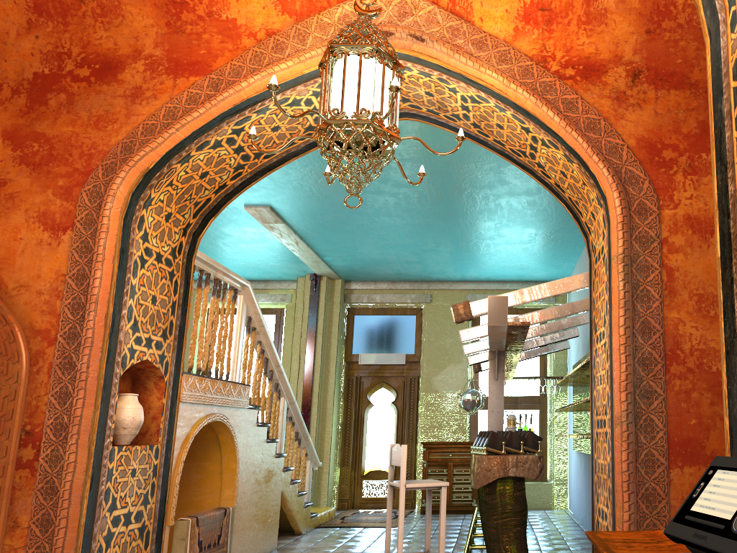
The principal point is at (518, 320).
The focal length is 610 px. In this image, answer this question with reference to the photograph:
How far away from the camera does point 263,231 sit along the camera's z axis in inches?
364

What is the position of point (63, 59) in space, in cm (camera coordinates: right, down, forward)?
(-343, -196, 461)

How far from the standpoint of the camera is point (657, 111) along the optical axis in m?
4.70

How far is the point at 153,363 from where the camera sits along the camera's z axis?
4902 mm

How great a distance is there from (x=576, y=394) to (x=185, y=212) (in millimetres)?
6864

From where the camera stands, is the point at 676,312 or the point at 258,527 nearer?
the point at 676,312

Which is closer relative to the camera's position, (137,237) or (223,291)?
(137,237)

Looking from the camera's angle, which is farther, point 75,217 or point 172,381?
point 172,381

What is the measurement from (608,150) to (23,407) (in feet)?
14.6

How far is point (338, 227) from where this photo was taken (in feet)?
29.7

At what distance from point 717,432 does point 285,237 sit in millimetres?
7421

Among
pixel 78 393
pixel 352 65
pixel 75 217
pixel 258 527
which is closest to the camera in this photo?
pixel 352 65

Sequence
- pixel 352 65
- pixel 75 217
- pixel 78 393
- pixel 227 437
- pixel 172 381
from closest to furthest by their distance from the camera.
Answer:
pixel 352 65
pixel 78 393
pixel 75 217
pixel 172 381
pixel 227 437

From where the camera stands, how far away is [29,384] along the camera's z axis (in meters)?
4.19

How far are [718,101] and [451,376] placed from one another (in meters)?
10.1

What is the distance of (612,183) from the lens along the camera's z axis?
449 centimetres

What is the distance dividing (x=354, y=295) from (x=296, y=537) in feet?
16.5

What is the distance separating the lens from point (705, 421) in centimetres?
428

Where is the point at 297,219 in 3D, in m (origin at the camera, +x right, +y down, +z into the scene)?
(-3.15, -1.43, 8.75)

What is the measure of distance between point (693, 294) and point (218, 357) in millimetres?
4735

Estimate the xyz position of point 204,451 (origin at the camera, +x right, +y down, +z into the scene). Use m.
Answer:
(-3.27, 1.39, 6.47)

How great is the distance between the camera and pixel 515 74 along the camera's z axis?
4692 millimetres

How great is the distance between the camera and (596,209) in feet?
16.3
